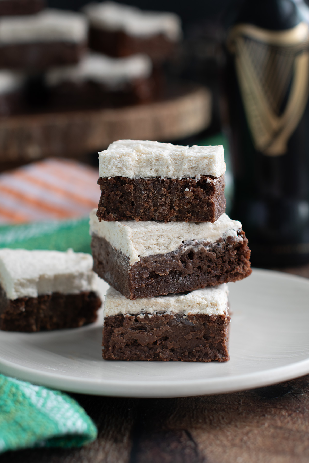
<question>How wide is the stack of brownies at (165, 251), so I know how far to open the claw?</question>
<answer>It measures about 6.5cm.</answer>
<question>Which would measure longer end to end, the brownie square at (164, 266) or the stack of brownies at (165, 251)?</question>
<answer>The stack of brownies wins.</answer>
<question>In this picture, how far from the camera is the brownie square at (164, 266)?</question>
<answer>About 37.5cm.</answer>
